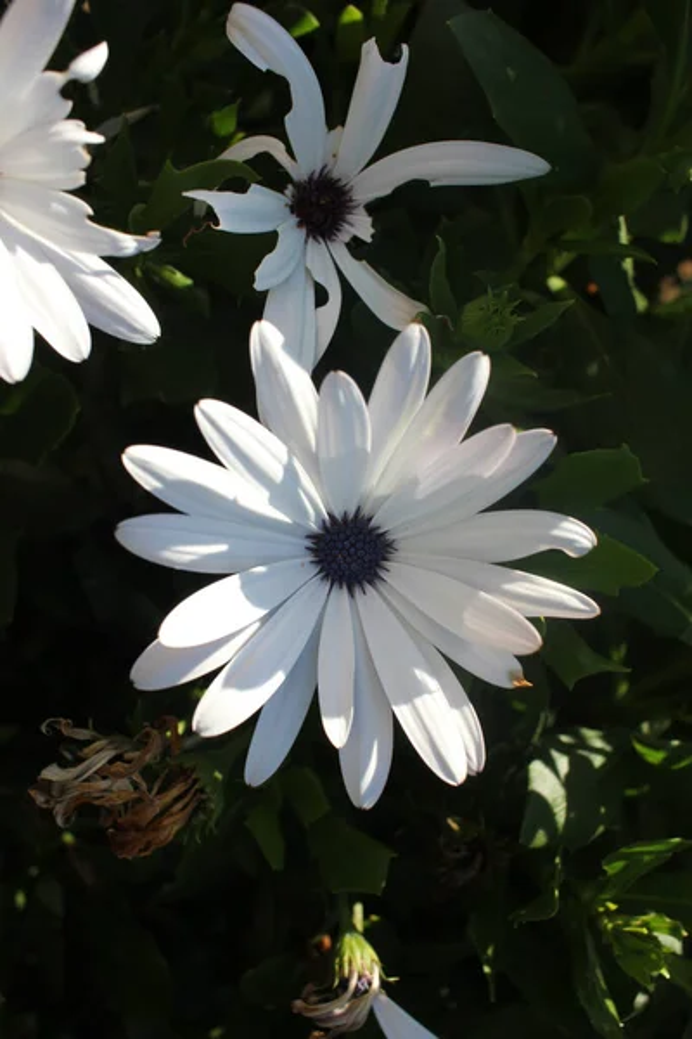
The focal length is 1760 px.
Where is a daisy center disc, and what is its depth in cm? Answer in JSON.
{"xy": [350, 551], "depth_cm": 25.3}
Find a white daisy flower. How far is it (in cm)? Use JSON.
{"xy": [350, 561], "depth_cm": 25.2}
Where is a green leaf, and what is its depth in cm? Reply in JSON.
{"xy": [526, 96], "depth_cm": 28.8}
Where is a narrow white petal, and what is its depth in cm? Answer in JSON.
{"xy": [367, 731], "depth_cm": 24.3}
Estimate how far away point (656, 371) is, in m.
0.31
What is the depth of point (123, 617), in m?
0.31
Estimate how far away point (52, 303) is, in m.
0.23
